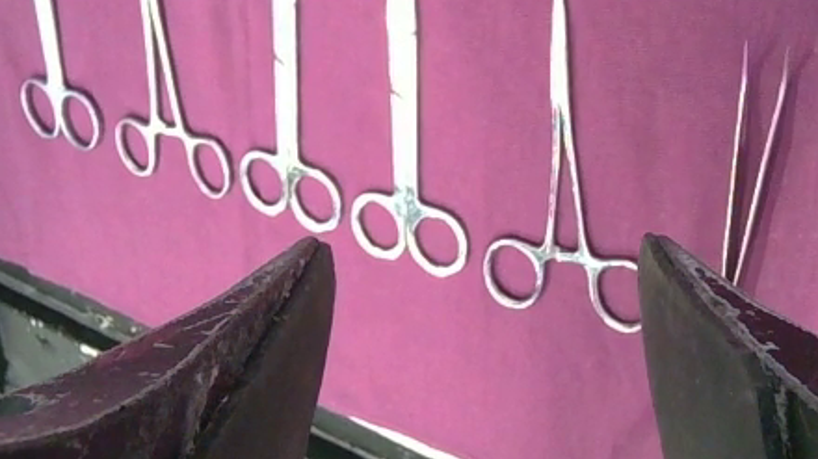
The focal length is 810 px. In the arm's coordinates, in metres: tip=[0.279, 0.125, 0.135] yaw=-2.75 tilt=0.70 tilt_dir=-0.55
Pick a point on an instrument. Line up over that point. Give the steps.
Instrument: at (547, 251)
Going straight down, the gripper lands at: (662, 100)
Offset right in the image ≈ -0.038 m
Offset up in the image ≈ -0.061 m
Image right, in the arm's axes = (cos(yaw), sin(yaw)) = (cos(-2.75), sin(-2.75)) = (-0.924, -0.382)
Image up, in the arm's axes = (-sin(yaw), cos(yaw)) = (0.382, -0.924)
Move = offset right × image right + offset up × image up = -0.038 × (-0.924, -0.382) + (-0.061) × (0.382, -0.924) = (0.012, 0.071) m
Target = tip + move = (0.279, 0.125) + (0.012, 0.071) = (0.291, 0.196) m
Distance to move = √(0.012² + 0.071²) = 0.072 m
Lined up before moving (within 0.02 m)? 0.072 ≥ 0.02, so no
